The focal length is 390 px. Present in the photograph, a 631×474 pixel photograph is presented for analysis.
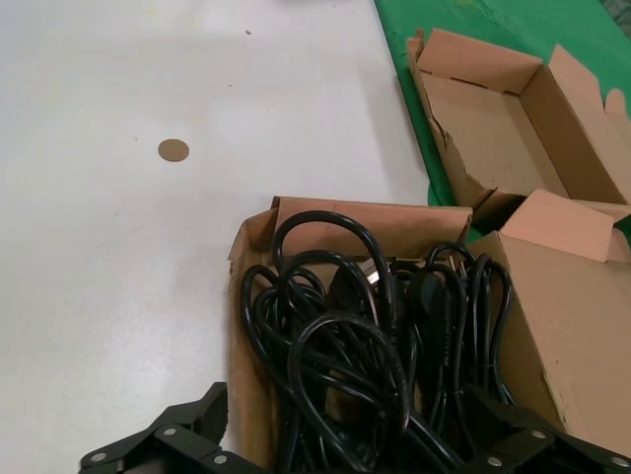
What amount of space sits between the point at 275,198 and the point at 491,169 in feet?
0.959

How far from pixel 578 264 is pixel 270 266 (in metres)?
0.313

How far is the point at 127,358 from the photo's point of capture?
0.248 meters

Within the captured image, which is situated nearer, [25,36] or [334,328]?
[334,328]

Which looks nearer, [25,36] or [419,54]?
[25,36]

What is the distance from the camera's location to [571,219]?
1.219ft

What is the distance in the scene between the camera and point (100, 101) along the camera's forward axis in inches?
13.54

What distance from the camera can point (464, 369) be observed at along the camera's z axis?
28.3cm

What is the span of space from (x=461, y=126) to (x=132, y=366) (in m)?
0.430

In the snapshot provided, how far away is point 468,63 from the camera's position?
1.637 ft

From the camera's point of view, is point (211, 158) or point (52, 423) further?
point (211, 158)

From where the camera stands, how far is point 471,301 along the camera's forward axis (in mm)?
288

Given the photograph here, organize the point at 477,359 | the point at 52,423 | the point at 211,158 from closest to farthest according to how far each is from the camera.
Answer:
the point at 52,423
the point at 477,359
the point at 211,158

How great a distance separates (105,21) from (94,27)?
0.016 meters

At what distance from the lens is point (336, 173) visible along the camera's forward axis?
0.382 m

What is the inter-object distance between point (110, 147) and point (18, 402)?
199mm

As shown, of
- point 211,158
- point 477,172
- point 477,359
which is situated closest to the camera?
point 477,359

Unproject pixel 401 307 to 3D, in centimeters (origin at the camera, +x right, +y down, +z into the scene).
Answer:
(6.1, 4.9, 28.0)

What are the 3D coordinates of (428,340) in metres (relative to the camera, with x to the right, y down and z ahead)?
(0.080, 0.073, 0.278)

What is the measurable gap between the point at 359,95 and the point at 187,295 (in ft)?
1.012

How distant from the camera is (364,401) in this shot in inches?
8.85

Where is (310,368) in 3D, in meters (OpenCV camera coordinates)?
(-0.005, 0.078, 0.233)

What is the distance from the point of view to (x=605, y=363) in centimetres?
32.4
